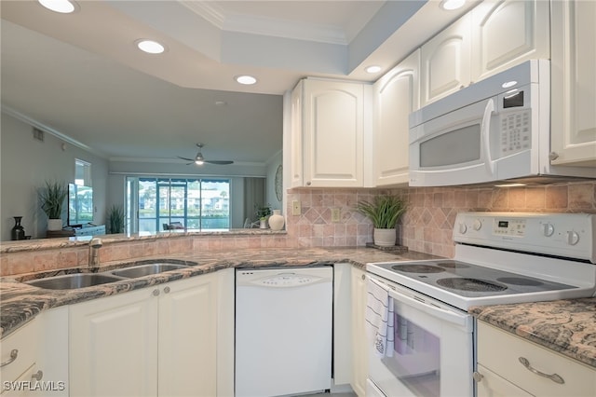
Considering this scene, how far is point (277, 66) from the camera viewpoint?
2.15 m

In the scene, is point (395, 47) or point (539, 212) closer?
point (539, 212)

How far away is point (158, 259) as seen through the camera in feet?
7.00

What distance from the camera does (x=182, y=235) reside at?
96.6 inches

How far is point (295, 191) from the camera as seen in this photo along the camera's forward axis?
2.67m

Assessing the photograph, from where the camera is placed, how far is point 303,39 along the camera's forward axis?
2.19 meters

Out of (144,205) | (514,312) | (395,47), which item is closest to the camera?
(514,312)

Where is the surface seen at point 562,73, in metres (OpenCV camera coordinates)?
(0.90, -0.43, 1.12)

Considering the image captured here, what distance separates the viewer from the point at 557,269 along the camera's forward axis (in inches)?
52.1

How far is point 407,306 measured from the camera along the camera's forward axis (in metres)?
1.44

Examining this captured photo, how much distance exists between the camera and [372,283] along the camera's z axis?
5.64ft

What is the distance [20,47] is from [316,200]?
8.41ft

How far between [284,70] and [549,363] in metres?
2.00

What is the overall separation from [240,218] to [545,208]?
826 centimetres

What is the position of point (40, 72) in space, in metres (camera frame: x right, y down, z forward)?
(-2.33, -1.14, 2.95)

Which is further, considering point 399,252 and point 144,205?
point 144,205

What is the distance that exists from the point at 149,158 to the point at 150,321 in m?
7.47

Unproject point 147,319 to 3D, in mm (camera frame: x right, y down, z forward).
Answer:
(-730, 585, 1585)

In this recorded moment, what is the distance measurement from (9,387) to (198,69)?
1838mm

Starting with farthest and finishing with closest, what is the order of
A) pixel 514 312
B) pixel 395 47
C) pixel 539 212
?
pixel 395 47 > pixel 539 212 > pixel 514 312

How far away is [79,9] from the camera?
1467 millimetres

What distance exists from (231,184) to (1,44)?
676 centimetres
